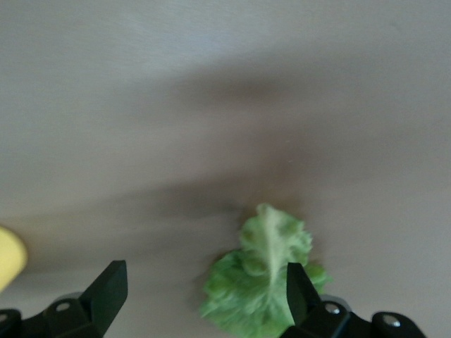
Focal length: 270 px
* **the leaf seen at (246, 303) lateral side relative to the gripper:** Right
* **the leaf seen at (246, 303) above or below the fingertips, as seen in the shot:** Below
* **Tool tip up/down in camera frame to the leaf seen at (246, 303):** Down
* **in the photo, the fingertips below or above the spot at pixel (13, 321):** Above
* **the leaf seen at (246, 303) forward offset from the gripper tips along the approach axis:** 3.1 inches
